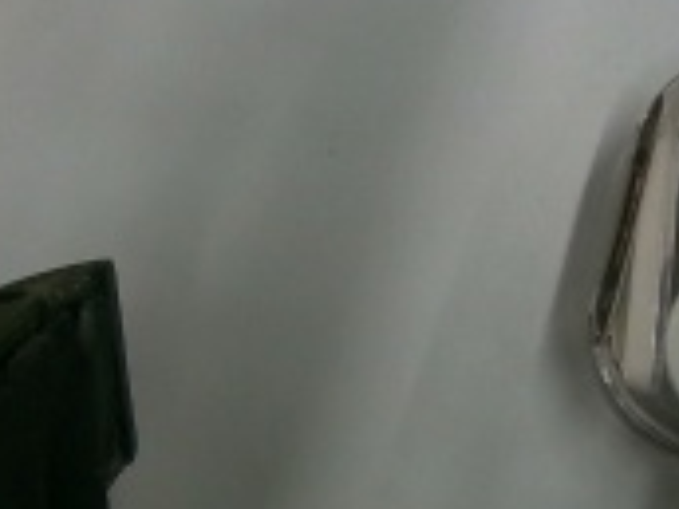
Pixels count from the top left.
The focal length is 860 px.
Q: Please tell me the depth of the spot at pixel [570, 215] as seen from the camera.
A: 14.3 centimetres
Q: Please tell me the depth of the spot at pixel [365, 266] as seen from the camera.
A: 15.0 centimetres
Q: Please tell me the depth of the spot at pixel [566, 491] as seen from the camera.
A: 13.4 centimetres
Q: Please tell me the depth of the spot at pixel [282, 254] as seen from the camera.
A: 15.4 centimetres
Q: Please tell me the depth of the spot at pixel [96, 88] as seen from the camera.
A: 17.0 centimetres
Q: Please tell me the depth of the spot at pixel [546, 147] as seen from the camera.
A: 14.7 centimetres
